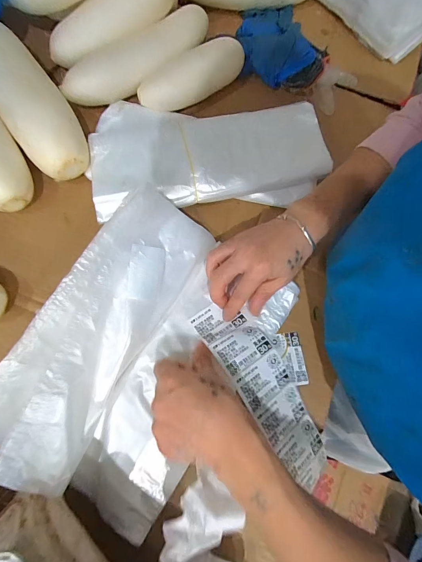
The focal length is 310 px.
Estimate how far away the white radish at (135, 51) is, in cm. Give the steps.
Edge pixels: (64, 96), (208, 22)
Real span: about 22.6 cm
Span in the image = sqrt((208 - 64)^2 + (96 - 22)^2) = 162 px
Depth = focal length * real span / span in the image = 310 * 22.6 / 162 = 43.2 cm
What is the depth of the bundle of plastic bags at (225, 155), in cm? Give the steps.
Edge pixels: (90, 164), (326, 144)
Real span: about 32.2 cm
Span in the image = sqrt((326 - 90)^2 + (164 - 144)^2) = 237 px
Depth = focal length * real span / span in the image = 310 * 32.2 / 237 = 42.1 cm
